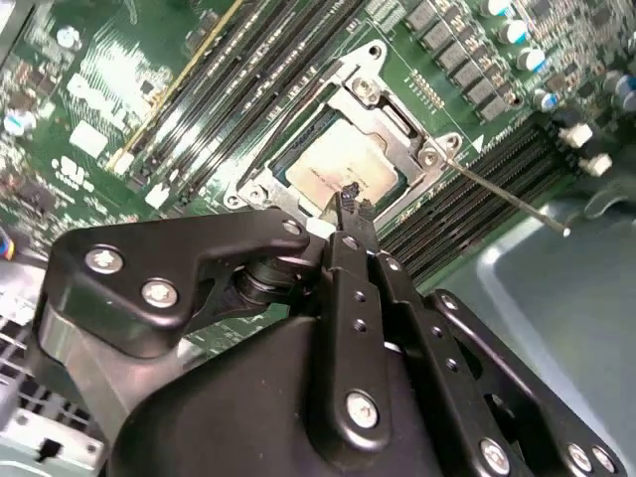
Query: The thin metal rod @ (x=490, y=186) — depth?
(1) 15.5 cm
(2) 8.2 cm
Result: 1
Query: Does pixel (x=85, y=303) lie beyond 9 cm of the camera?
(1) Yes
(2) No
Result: 2
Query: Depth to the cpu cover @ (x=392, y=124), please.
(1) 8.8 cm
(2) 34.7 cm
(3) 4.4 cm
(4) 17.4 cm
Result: 4
